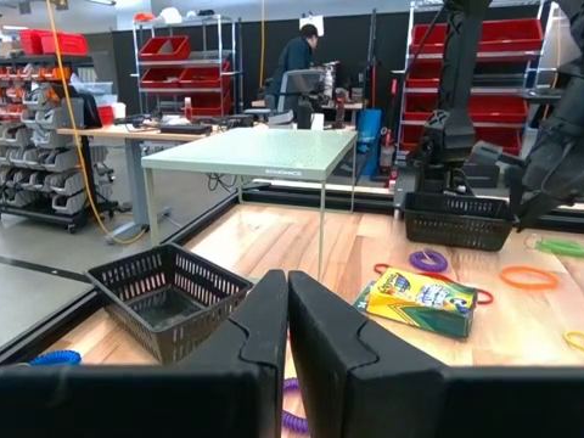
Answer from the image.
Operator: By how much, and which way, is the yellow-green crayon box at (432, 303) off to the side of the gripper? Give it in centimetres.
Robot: In the left-right direction, the yellow-green crayon box at (432, 303) is displaced from the claw by 17 centimetres right.
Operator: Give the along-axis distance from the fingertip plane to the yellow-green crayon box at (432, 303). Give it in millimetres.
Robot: The remaining forward travel before the fingers are even with the yellow-green crayon box at (432, 303) is 253 millimetres.
